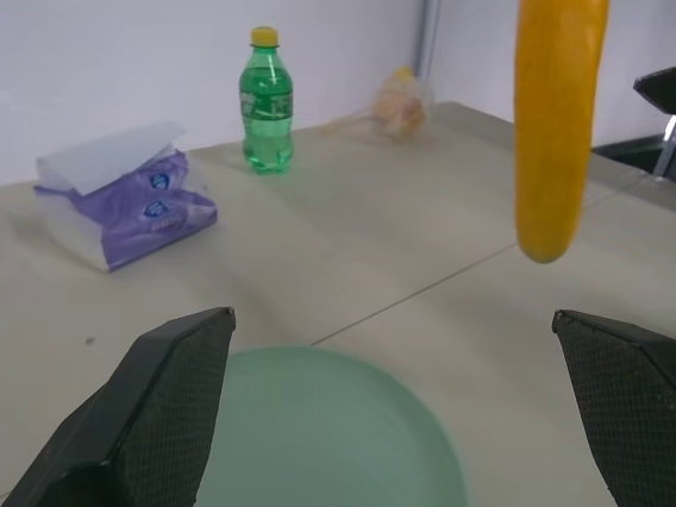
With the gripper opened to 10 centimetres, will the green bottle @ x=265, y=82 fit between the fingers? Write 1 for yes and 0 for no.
1
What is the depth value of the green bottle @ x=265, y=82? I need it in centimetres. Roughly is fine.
52 centimetres
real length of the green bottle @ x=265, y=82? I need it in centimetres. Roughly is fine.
16 centimetres
